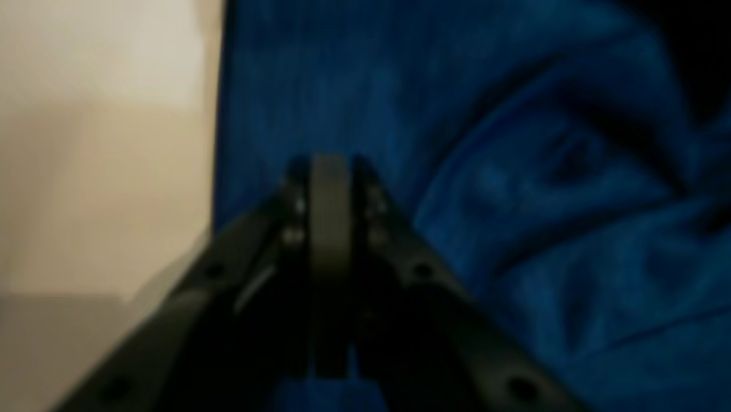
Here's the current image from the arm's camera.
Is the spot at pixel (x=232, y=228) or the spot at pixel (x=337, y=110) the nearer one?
In the comparison between the spot at pixel (x=232, y=228) and the spot at pixel (x=337, y=110), the closer to the camera is the spot at pixel (x=232, y=228).
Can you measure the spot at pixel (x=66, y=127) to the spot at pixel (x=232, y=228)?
Between the spot at pixel (x=66, y=127) and the spot at pixel (x=232, y=228), the distance is 5.0cm.
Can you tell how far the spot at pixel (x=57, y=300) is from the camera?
The picture puts the spot at pixel (x=57, y=300) at a depth of 11.5cm.
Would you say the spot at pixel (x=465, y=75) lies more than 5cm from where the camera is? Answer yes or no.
Yes.
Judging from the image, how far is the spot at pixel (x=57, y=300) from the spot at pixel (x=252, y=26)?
The straight-line distance between the spot at pixel (x=57, y=300) and the spot at pixel (x=252, y=26) is 7.7cm.
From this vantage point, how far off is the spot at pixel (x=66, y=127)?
From where the picture was taken, the spot at pixel (x=66, y=127) is about 11.2cm away.
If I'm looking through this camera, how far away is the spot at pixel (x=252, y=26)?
The estimated depth of the spot at pixel (x=252, y=26) from the camera is 11.6cm.
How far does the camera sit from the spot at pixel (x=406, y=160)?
The spot at pixel (x=406, y=160) lies at roughly 12.4cm from the camera.
